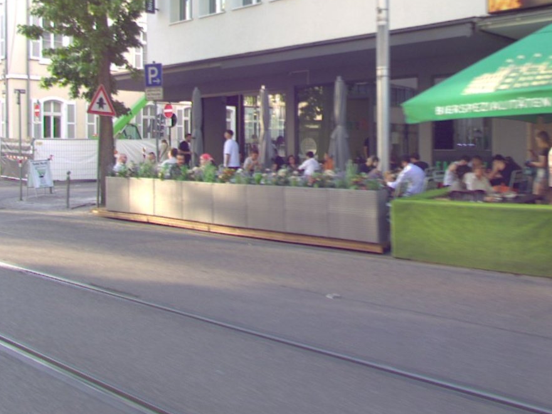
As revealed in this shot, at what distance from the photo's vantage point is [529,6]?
10266 millimetres

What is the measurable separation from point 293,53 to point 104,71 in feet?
16.6

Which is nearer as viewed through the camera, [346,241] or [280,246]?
[346,241]

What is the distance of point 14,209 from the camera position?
1775cm

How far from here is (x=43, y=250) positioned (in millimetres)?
10092

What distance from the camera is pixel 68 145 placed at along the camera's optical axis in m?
28.0

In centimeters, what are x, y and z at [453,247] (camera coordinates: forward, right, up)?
(817, 233, -51)

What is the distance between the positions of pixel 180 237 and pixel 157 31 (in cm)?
1213

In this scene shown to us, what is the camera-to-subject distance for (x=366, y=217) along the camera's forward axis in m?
9.24

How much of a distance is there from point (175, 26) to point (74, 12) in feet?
15.3

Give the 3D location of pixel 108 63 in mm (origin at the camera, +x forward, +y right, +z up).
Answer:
(15928, -4250, 3566)

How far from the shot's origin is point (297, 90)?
17.3 meters

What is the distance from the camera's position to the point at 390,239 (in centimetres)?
936

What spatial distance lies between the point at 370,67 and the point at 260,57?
9.33 ft

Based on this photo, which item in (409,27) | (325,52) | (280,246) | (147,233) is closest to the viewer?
(280,246)

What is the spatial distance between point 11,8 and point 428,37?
24.8 meters

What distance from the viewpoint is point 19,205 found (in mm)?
18725

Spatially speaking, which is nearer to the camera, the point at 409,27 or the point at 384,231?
the point at 384,231

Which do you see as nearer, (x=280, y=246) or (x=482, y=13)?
(x=280, y=246)

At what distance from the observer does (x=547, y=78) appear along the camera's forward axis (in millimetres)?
7145

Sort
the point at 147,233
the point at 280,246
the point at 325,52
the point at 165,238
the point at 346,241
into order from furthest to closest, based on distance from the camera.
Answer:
the point at 325,52 → the point at 147,233 → the point at 165,238 → the point at 280,246 → the point at 346,241

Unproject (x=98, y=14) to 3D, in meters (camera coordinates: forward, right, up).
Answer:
(13.68, -3.90, 4.12)

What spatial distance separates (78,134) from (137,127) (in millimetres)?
3461
